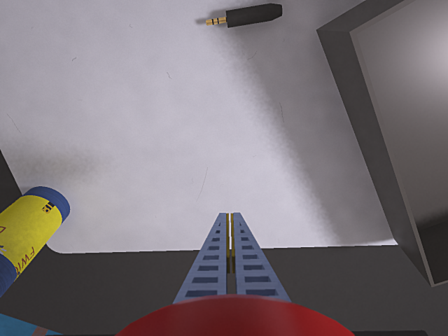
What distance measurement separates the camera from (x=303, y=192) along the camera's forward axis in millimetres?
248

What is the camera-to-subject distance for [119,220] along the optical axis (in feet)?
0.874

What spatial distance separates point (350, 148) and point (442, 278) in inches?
5.21

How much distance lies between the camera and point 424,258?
8.21 inches

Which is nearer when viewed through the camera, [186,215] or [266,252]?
[186,215]

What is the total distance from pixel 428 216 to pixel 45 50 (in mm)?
358

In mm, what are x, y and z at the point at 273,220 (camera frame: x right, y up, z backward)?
(50, -52, -265)

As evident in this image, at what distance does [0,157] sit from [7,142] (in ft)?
0.065

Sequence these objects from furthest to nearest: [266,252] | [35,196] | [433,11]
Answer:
1. [266,252]
2. [35,196]
3. [433,11]

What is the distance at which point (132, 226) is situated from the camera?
270 mm

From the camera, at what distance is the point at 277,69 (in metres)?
0.197

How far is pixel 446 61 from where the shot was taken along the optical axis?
7.51 inches

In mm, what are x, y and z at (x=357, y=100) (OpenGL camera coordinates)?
(87, 44, -173)

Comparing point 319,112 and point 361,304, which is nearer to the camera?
point 319,112

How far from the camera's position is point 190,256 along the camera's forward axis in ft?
0.953

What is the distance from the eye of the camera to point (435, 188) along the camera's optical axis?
0.242 meters

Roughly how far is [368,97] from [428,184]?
0.143 m
